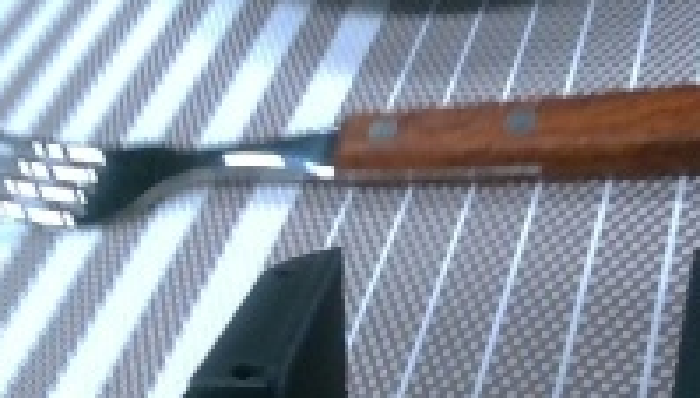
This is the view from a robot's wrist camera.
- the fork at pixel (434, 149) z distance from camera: 145 millimeters
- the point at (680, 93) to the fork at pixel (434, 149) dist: 45 millimeters
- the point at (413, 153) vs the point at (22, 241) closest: The point at (413, 153)
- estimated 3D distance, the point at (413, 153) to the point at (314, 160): 24 millimeters
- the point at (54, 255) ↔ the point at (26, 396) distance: 35 millimeters
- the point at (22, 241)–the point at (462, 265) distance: 108 millimeters
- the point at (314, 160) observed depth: 161 millimeters
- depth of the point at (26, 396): 156 millimeters
